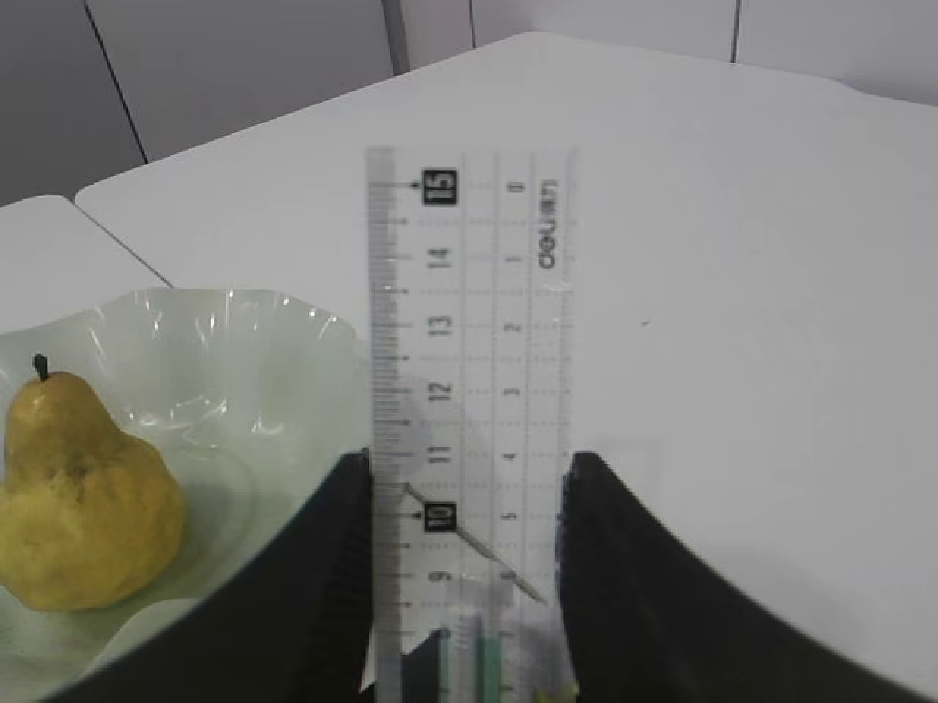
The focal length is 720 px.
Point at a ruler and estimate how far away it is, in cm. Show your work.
Pixel: (471, 230)
Edges: (373, 425), (567, 425)
Size in pixels = 567 - 373 = 194 px
Real size ≈ 3.1 cm
Distance = focal length * real size / size in pixels = 720 * 3.1 / 194 = 11.5 cm
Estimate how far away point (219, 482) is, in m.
0.338
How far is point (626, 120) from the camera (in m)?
0.660
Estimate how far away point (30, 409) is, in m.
0.259
